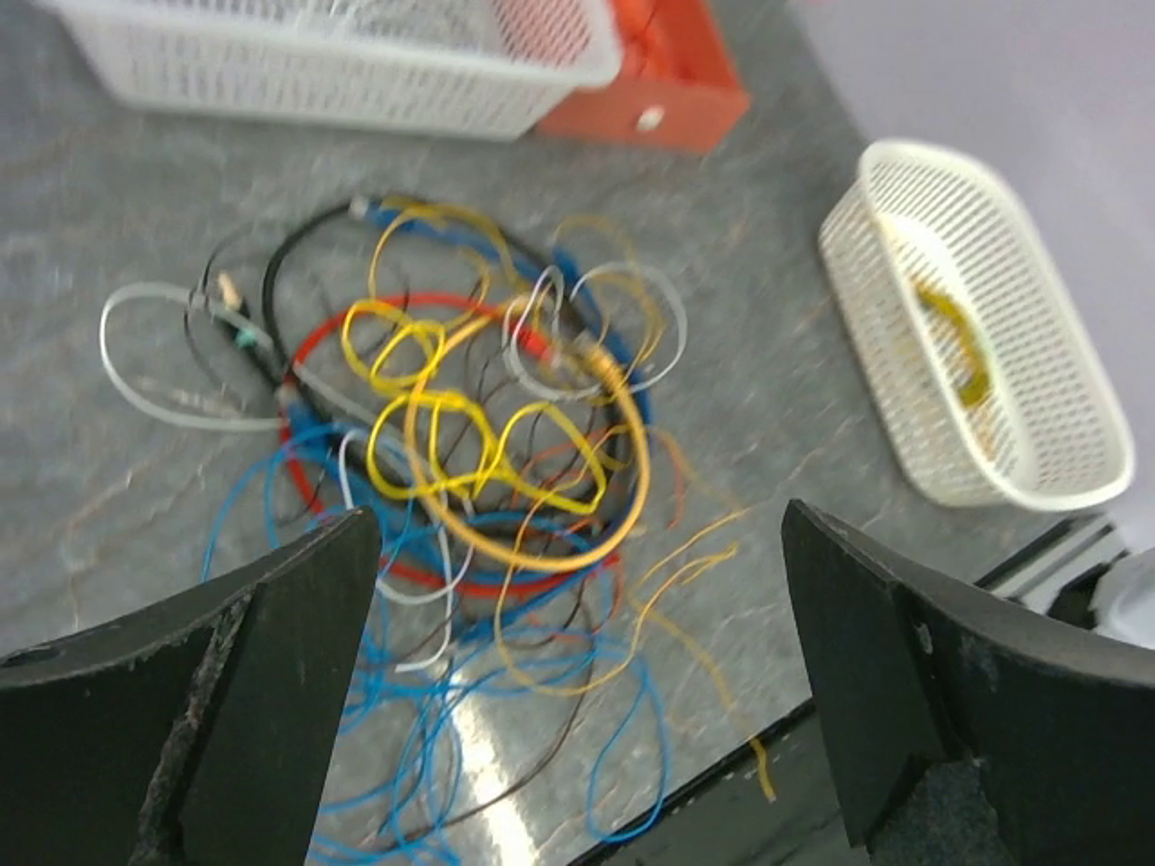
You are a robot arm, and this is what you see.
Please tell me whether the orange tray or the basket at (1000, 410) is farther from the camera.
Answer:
the basket
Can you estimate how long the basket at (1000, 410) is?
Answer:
353mm
